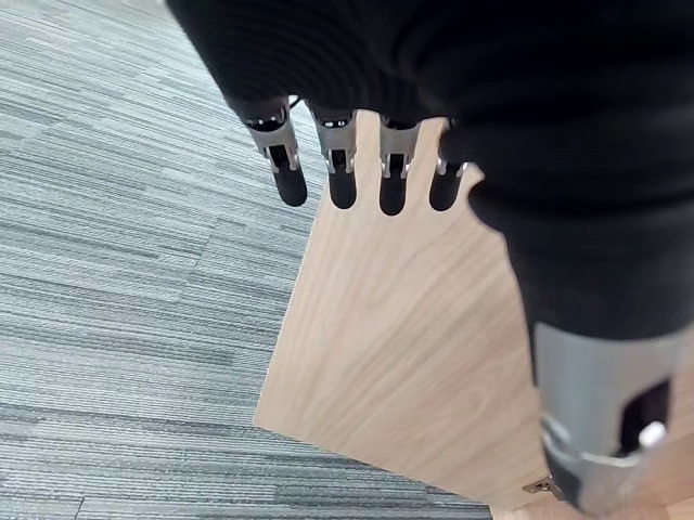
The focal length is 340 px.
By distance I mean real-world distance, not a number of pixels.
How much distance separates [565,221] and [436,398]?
12.19 inches

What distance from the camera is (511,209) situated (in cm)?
6.6

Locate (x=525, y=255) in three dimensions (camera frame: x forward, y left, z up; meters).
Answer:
(0.071, -0.036, 0.005)

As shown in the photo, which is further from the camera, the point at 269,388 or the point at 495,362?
the point at 269,388

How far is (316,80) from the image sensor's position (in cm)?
6.5

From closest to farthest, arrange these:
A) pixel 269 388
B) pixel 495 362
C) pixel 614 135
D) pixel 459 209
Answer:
pixel 614 135, pixel 459 209, pixel 495 362, pixel 269 388

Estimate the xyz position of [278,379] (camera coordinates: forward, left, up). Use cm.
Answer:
(36.0, 8.1, -10.6)

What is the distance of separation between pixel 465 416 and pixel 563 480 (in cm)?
27.8

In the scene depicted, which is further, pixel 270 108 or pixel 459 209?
pixel 459 209

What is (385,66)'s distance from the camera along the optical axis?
2.32 inches

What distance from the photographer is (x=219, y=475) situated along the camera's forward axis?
42.7 cm

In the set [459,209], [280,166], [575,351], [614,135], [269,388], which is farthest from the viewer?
[269,388]

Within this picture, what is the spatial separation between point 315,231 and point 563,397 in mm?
190

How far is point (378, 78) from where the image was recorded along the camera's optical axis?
6.2 centimetres

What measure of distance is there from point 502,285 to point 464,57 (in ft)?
0.70

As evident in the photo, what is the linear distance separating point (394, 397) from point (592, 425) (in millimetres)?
281

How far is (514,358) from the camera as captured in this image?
0.28 meters

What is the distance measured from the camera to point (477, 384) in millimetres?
315

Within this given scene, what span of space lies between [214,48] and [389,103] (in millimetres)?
33

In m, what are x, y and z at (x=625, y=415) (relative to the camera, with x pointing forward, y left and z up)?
(0.080, -0.064, -0.032)

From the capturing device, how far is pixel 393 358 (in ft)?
1.02

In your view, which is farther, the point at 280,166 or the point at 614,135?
the point at 280,166

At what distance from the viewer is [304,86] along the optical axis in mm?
66
